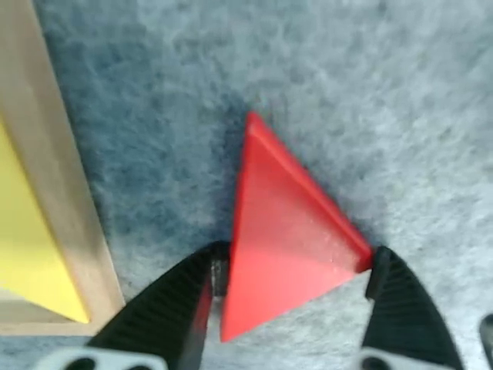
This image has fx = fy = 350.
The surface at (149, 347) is 38 mm above the table.
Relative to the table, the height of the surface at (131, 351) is 40 mm.
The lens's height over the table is 79 mm.
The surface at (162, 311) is 28 mm above the table.
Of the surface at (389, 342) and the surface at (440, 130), the surface at (389, 342) is higher.
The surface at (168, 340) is 36 mm above the table.
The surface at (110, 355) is 42 mm above the table.
